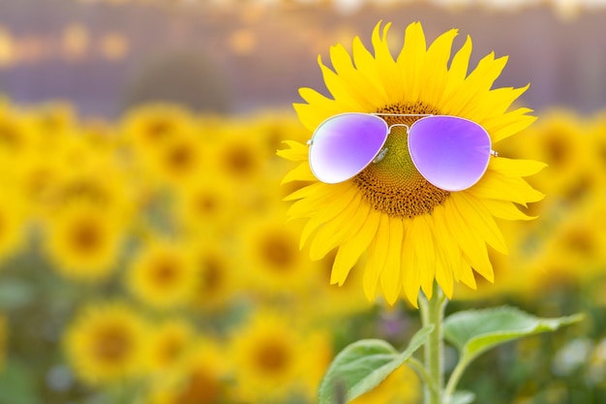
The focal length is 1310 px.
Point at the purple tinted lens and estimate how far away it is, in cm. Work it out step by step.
Pixel: (449, 151)
Edges: (409, 132), (485, 169)
Apparent size = √((485 - 409)² + (169 - 132)²) = 85 px
True size ≈ 6.2 cm
Distance = focal length · true size / apparent size = 1310 · 6.2 / 85 = 95.6 cm
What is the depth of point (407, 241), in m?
0.96
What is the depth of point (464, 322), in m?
1.26
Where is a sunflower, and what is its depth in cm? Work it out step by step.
Pixel: (395, 185)
Edges: (407, 297), (420, 24)
Apparent size = √((420 - 407)² + (297 - 24)²) = 273 px
True size ≈ 20.0 cm
Distance = focal length · true size / apparent size = 1310 · 20.0 / 273 = 96.0 cm
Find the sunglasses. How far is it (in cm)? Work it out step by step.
Pixel: (427, 147)
Edges: (309, 143), (495, 151)
Apparent size = √((495 - 309)² + (151 - 143)²) = 186 px
True size ≈ 13.7 cm
Distance = focal length · true size / apparent size = 1310 · 13.7 / 186 = 96.5 cm
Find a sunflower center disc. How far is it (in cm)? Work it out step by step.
Pixel: (399, 170)
Edges: (399, 216), (400, 104)
Apparent size = √((400 - 399)² + (216 - 104)²) = 112 px
True size ≈ 8.4 cm
Distance = focal length · true size / apparent size = 1310 · 8.4 / 112 = 98.2 cm
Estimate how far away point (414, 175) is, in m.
0.98
